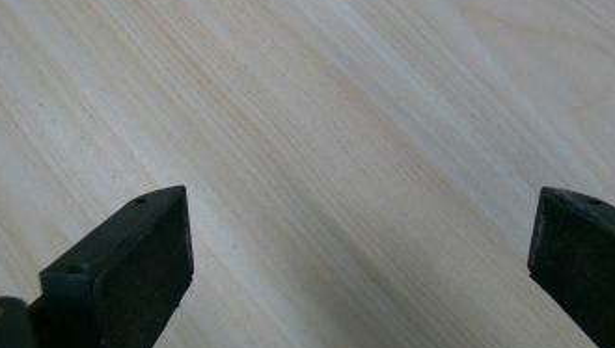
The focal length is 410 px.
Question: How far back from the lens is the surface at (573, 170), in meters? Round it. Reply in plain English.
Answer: The distance from the camera to the surface at (573, 170) is 0.14 meters.

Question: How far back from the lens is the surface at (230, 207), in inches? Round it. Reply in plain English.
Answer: The camera sees the surface at (230, 207) at a depth of 6 inches.

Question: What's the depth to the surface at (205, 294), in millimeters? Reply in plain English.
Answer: In this image, the depth of the surface at (205, 294) is roughly 145 millimeters.

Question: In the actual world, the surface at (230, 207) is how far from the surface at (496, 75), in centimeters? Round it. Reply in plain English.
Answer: As the crow flies, the surface at (230, 207) to the surface at (496, 75) is 11 centimeters.

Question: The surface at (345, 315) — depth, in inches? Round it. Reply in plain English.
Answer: The camera is separated from the surface at (345, 315) by 5 inches.

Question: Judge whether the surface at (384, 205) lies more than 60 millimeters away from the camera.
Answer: Yes.

